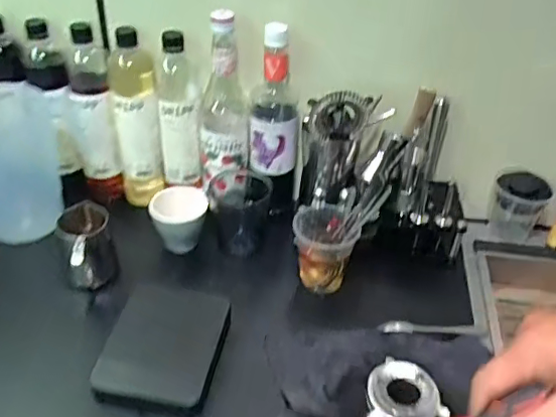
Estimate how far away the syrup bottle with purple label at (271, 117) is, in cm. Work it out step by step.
Edge pixels: (276, 21), (272, 210)
Actual span ≈ 26.5 cm
Apparent span = √((276 - 272)² + (210 - 21)²) = 189 px
Focal length ≈ 570 px
Distance = focal length × actual span / apparent span = 570 × 26.5 / 189 = 79.9 cm
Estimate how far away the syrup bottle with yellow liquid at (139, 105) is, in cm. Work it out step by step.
Edge pixels: (125, 26), (145, 207)
Actual span ≈ 26.7 cm
Apparent span = √((145 - 125)² + (207 - 26)²) = 182 px
Distance = focal length × actual span / apparent span = 570 × 26.7 / 182 = 83.6 cm
